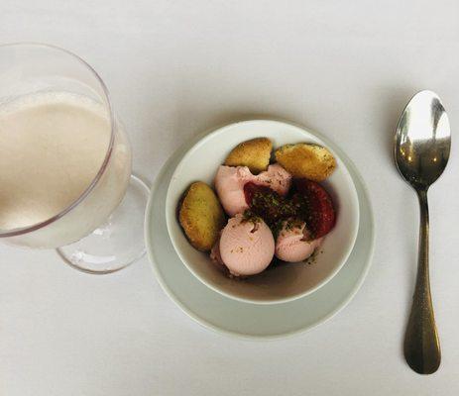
Could you tell me whether the spoon bowl at x=422, y=141 would fit into a gap 6.4 cm wide?
a: No b: Yes
=> b
wondering how long the spoon bowl at x=422, y=141 is
a: 10.6 cm b: 6.4 cm
=> b
Along the viewing direction, how far away is the spoon bowl at x=422, y=141?
a: 46.5 cm b: 77.7 cm
=> a
Am I right that the white saucer plate is wider than 30 cm?
a: Yes b: No
=> b
Depth to the white saucer plate, please.
a: 25.6 cm b: 43.6 cm
=> b
Ignore everything else; how wide is the white bowl at x=281, y=274?
a: 23.0 cm b: 11.9 cm
=> b
